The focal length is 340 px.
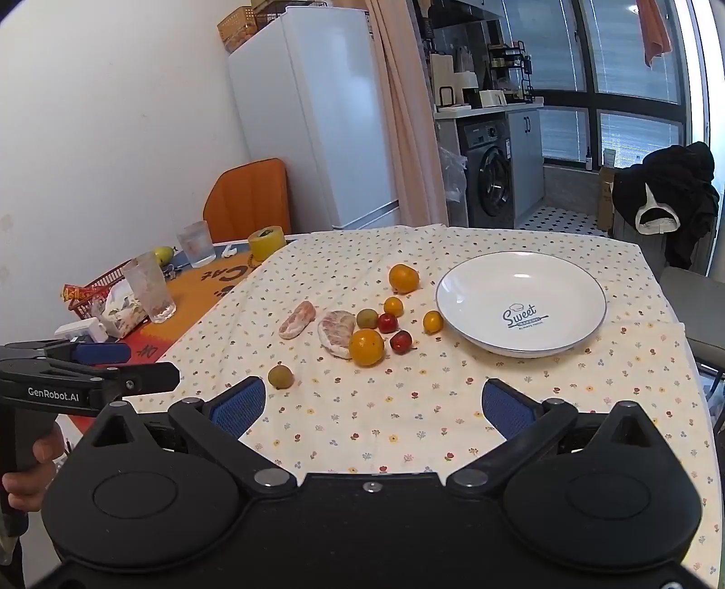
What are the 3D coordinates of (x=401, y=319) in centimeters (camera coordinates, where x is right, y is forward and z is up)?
(3.7, 43.7, -2.6)

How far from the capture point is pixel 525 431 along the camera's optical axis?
0.236ft

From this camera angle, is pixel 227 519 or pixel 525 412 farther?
pixel 525 412

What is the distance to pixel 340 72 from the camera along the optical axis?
3.369 ft

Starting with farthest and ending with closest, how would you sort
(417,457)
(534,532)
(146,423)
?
(417,457) > (146,423) > (534,532)

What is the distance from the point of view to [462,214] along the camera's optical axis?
1.75 m

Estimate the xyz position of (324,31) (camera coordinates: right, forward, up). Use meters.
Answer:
(-0.173, 0.925, 0.961)

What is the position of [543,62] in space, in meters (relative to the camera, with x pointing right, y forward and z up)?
(1.415, 2.021, 1.966)

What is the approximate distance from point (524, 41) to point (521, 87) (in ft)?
1.62

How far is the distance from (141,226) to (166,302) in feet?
2.83

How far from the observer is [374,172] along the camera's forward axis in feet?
4.19

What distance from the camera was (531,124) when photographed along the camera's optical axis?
213.7cm

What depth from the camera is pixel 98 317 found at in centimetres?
54.4

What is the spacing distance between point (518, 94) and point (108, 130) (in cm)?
269.7

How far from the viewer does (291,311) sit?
0.50 m

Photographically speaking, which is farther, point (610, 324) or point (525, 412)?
point (610, 324)

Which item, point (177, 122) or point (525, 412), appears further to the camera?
point (177, 122)

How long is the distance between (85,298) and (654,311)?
1.07m

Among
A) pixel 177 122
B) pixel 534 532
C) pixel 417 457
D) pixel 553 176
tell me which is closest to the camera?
pixel 534 532

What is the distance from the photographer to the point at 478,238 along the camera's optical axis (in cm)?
59.6

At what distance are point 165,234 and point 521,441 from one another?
5.016 ft

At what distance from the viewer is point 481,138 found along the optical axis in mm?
1696

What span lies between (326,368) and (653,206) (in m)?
1.19
